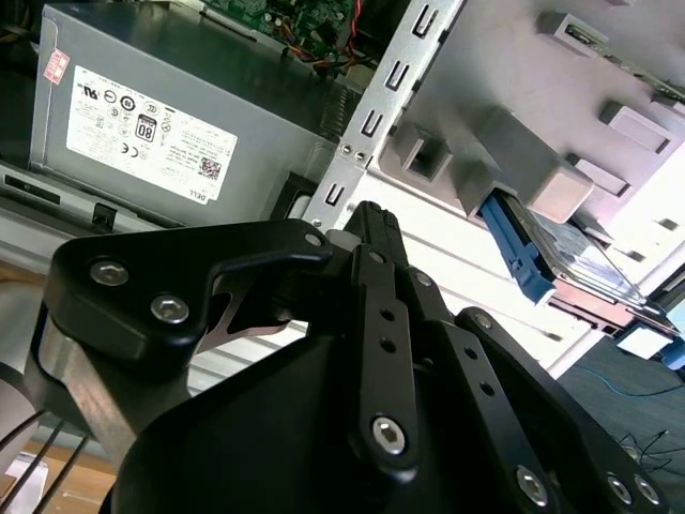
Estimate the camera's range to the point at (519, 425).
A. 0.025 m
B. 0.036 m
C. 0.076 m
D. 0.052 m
C
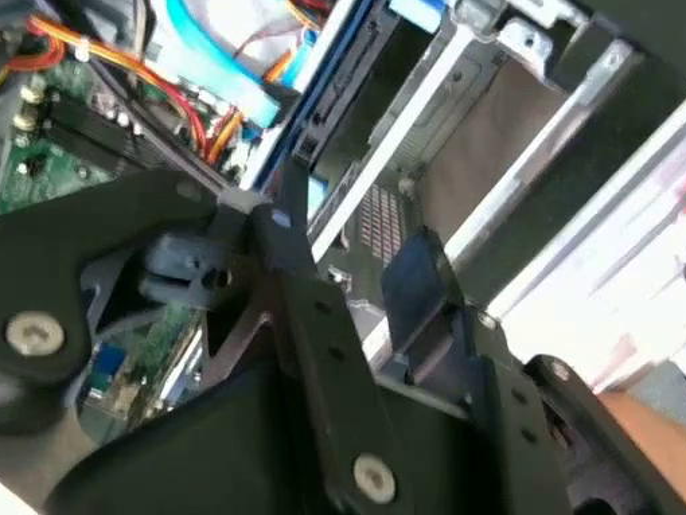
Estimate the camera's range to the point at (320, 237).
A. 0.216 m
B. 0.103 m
A
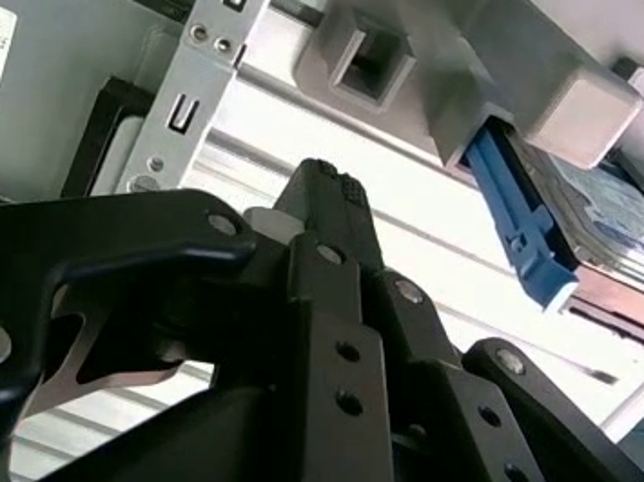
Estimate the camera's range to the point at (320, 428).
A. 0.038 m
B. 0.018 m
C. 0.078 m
C
